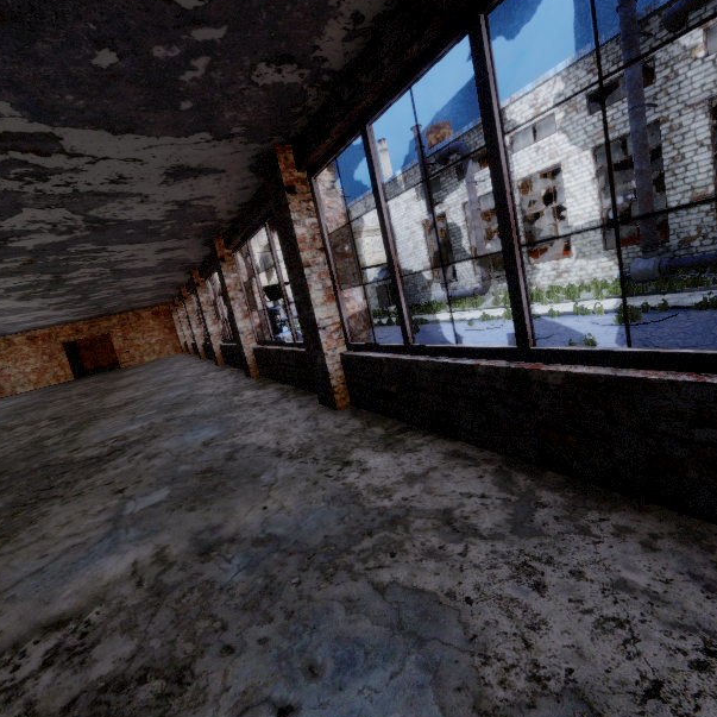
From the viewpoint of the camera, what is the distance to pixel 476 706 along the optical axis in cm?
128

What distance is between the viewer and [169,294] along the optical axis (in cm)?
1813

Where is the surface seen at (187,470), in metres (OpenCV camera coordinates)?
(-1.78, 1.16, 3.95)

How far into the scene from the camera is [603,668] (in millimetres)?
1315

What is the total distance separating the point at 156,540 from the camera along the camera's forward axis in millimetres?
2739

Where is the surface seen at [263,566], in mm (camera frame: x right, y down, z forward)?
(-551, 1198, 2207)

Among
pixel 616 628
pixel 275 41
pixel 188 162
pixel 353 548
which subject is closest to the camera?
pixel 616 628

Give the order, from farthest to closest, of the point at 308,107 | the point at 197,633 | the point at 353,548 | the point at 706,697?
the point at 308,107 > the point at 353,548 > the point at 197,633 > the point at 706,697

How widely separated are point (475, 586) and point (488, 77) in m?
2.76

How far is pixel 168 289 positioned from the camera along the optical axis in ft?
52.6

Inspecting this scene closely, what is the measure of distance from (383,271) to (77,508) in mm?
34501

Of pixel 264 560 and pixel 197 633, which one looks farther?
pixel 264 560

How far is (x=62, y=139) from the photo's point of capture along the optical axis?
3.19 metres

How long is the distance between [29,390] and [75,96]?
2502cm

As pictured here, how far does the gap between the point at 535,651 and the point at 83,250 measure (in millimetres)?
8403

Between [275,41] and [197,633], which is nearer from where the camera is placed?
[197,633]

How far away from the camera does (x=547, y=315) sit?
15018 millimetres

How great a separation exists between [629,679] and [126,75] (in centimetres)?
413

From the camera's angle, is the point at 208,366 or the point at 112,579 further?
the point at 208,366

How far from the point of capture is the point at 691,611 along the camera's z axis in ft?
4.72

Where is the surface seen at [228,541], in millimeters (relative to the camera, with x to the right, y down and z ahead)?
(-860, 1210, 2528)

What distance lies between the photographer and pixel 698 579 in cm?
156

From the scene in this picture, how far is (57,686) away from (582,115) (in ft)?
83.2
